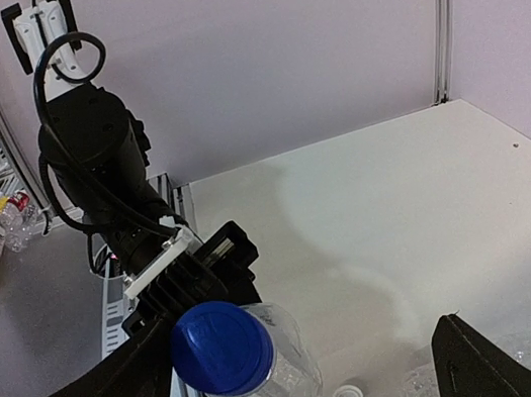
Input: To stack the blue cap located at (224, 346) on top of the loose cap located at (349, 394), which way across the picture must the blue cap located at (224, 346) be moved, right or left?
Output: right
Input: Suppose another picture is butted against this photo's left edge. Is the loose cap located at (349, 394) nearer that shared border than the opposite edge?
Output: no
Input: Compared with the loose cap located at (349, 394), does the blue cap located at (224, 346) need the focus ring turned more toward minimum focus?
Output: yes
